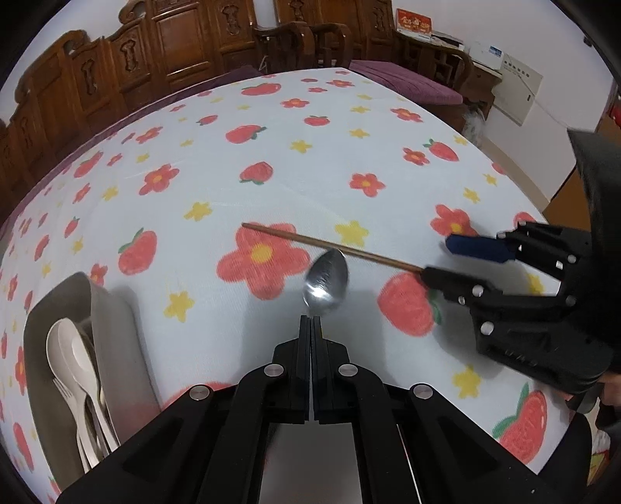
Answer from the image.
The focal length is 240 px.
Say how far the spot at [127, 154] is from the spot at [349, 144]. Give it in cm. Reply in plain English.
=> The spot at [127, 154] and the spot at [349, 144] sit about 35.1 cm from each other.
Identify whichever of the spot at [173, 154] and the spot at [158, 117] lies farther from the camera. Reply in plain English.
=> Measured from the camera, the farther of the spot at [173, 154] and the spot at [158, 117] is the spot at [158, 117].
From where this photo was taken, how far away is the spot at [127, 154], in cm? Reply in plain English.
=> Looking through the camera, the spot at [127, 154] is about 27.8 cm away.
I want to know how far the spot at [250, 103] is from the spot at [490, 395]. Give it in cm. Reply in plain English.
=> The Euclidean distance from the spot at [250, 103] to the spot at [490, 395] measures 49.0 cm.
